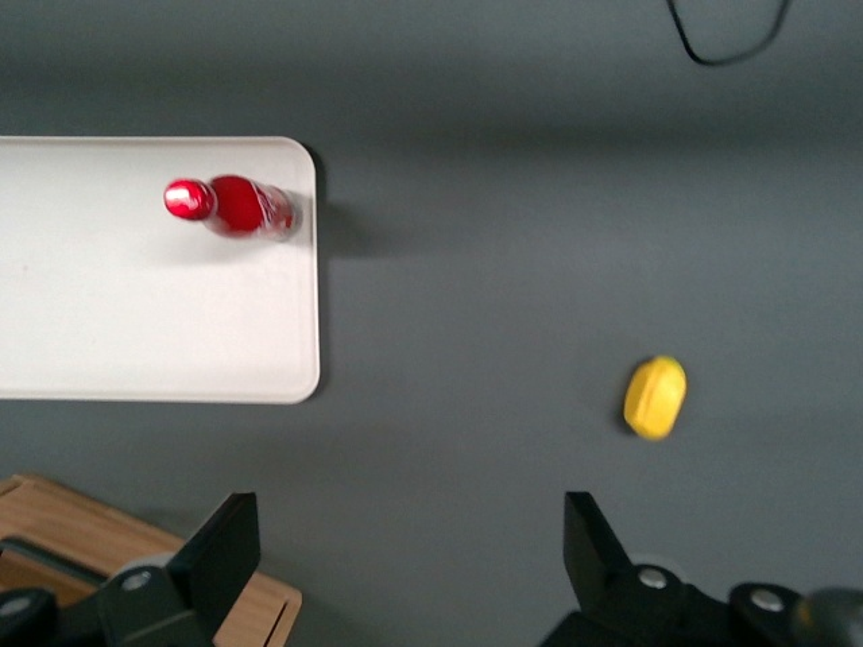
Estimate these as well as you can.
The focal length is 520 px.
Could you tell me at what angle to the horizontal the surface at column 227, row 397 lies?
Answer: 0 degrees
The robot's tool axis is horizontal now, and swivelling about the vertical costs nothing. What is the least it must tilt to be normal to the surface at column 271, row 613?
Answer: 1 degree
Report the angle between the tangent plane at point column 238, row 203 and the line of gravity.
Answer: 36 degrees
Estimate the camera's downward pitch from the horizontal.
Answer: 82 degrees
